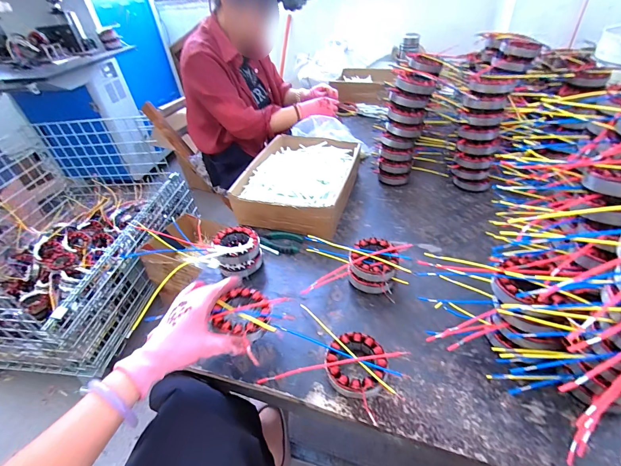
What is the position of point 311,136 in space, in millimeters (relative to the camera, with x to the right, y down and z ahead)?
(3, -275, 875)

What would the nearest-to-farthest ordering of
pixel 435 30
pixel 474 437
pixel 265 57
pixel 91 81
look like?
pixel 474 437
pixel 265 57
pixel 91 81
pixel 435 30

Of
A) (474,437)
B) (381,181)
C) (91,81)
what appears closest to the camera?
(474,437)

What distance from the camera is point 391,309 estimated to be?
20.65 inches

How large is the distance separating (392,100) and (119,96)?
160.3cm

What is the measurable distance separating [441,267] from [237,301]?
12.58 inches

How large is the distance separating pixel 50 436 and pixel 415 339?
45.5 centimetres

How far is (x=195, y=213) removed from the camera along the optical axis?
4.784 ft

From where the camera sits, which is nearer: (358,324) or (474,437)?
(474,437)

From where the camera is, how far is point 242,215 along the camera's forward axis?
0.684 m

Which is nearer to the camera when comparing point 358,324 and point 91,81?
point 358,324

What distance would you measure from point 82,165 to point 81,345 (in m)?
0.843

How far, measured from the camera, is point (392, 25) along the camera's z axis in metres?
1.737

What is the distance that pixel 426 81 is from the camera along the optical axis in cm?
65.8

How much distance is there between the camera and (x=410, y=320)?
0.508 meters

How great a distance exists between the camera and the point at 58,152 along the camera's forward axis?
1.296 metres

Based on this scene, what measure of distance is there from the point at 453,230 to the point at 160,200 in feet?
3.606

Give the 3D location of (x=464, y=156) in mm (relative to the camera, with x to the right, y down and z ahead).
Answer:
(364, -179, 722)

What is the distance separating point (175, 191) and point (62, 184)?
1.888 ft

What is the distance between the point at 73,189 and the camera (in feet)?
4.807

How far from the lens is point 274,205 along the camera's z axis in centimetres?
63.6

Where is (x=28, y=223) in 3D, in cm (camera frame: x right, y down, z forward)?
(-117.2, -3.9, 127.7)

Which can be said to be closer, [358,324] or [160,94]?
[358,324]
